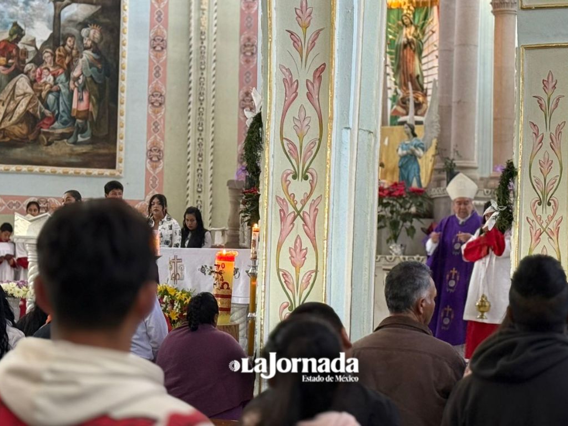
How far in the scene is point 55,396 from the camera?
4.94ft

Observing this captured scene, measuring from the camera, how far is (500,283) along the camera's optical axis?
9309 mm

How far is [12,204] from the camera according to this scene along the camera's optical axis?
47.7 feet

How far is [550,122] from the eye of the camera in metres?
7.78

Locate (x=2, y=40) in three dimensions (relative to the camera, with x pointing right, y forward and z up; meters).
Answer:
(-3.87, 14.48, 2.37)

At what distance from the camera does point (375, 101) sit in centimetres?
536

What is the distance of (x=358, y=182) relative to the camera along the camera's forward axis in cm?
532

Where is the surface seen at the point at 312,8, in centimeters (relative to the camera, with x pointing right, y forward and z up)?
(14, 520, 101)

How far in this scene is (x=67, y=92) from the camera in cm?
1473

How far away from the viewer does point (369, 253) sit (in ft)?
17.3

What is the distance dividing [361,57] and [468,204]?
5.67m

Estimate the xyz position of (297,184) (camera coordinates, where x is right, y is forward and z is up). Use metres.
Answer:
(0.06, 5.18, 0.14)

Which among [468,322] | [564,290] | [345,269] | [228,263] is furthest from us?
[468,322]

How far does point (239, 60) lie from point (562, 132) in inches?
327

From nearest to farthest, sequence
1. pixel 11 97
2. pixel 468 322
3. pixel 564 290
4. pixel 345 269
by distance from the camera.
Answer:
pixel 564 290, pixel 345 269, pixel 468 322, pixel 11 97

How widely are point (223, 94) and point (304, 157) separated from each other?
1038cm

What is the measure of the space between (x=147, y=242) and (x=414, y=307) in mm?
2223

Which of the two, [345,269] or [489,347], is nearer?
[489,347]

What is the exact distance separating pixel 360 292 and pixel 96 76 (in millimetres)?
10347

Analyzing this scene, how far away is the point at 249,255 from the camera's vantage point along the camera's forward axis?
833 centimetres

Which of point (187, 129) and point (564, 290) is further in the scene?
point (187, 129)

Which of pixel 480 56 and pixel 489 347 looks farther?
pixel 480 56

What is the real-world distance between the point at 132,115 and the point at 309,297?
1034cm
